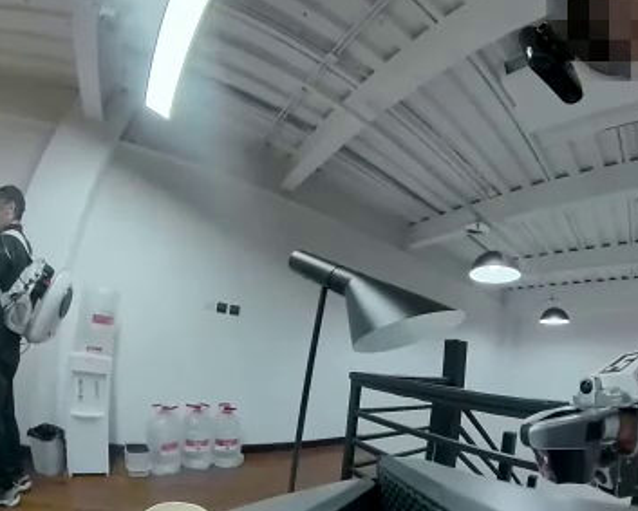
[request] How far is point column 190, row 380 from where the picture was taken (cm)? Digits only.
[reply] 211.6
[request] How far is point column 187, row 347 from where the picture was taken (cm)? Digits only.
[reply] 219.0
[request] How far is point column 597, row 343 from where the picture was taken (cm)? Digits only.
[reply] 271.2
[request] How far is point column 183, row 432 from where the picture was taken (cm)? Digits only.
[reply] 181.9
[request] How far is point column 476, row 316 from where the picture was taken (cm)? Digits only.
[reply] 401.2
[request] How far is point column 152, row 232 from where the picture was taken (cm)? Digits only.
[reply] 230.6
